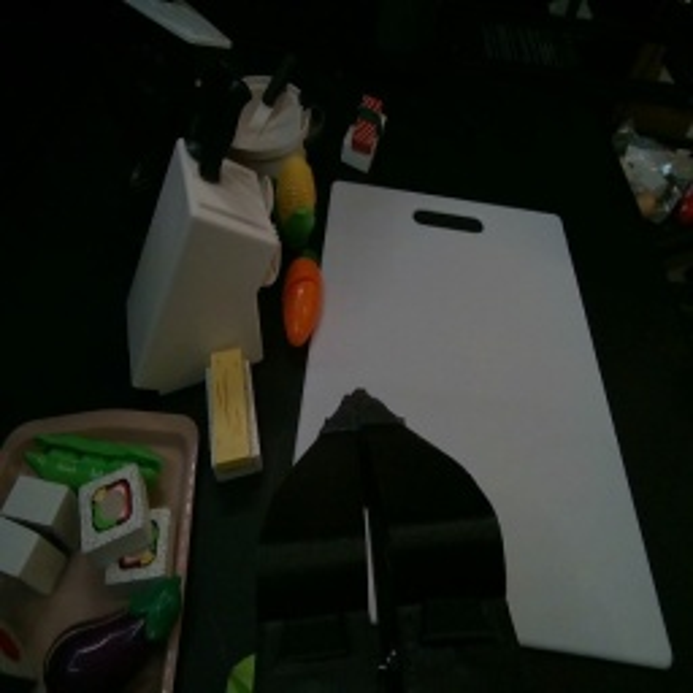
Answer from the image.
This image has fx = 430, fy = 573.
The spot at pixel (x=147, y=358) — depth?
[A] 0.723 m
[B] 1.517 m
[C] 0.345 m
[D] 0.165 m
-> [C] 0.345 m
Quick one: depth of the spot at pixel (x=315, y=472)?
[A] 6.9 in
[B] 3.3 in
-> [B] 3.3 in
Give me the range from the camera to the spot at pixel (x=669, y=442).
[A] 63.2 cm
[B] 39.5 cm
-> [B] 39.5 cm
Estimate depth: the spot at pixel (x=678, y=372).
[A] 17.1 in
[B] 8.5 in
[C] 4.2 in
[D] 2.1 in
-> [A] 17.1 in
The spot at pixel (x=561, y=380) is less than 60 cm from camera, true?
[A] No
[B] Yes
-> [B] Yes
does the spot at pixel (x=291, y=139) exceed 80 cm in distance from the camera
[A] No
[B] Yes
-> [A] No
